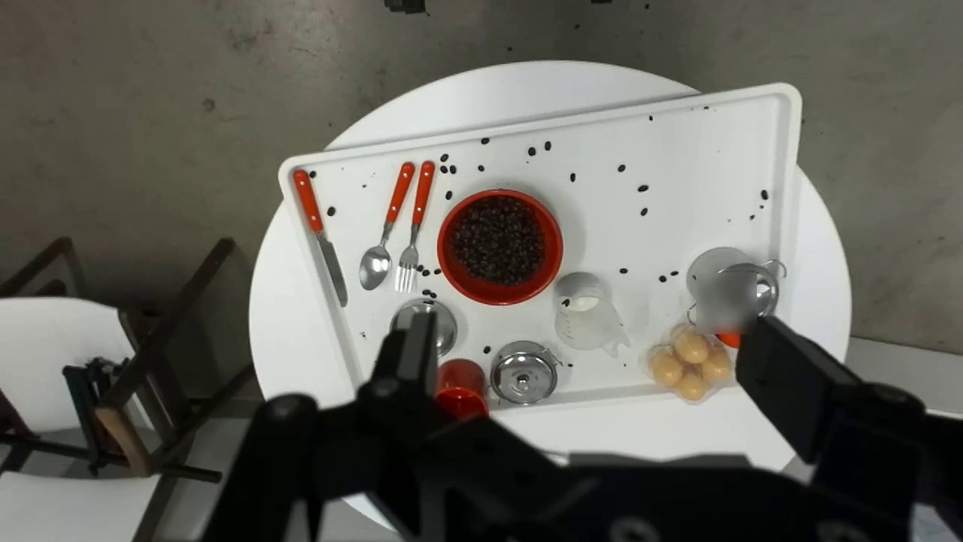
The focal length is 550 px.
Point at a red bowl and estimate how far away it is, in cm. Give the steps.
Pixel: (493, 294)
Edges: (437, 247), (562, 247)
Span in the image = 562 - 437 = 125 px
Actual span: about 16.6 cm
Distance = focal length * actual span / span in the image = 550 * 16.6 / 125 = 73.0 cm
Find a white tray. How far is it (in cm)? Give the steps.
Pixel: (703, 145)
Edges: (317, 300), (795, 227)
Span in the image = sqrt((795 - 317)^2 + (300 - 227)^2) = 484 px
Actual span: about 66.7 cm
Distance = focal length * actual span / span in the image = 550 * 66.7 / 484 = 75.8 cm
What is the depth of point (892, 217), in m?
1.631
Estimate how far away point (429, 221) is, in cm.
76.9
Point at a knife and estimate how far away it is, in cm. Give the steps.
Pixel: (302, 181)
Edges: (297, 169), (345, 306)
Span in the image = sqrt((345 - 297)^2 + (306 - 169)^2) = 145 px
Actual span: about 21.4 cm
Distance = focal length * actual span / span in the image = 550 * 21.4 / 145 = 81.2 cm
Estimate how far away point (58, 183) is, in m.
1.651
